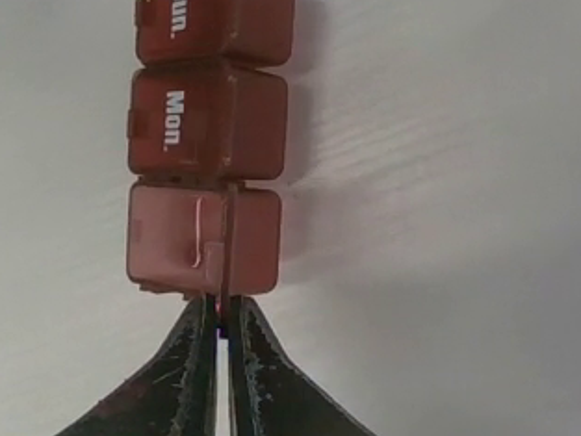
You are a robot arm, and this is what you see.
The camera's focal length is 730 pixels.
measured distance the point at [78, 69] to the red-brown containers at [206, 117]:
6.5 centimeters
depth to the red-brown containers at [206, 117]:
16.4 centimeters
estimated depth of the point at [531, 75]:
18.0 centimeters
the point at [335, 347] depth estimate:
19.4 centimeters
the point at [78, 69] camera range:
20.9 centimeters
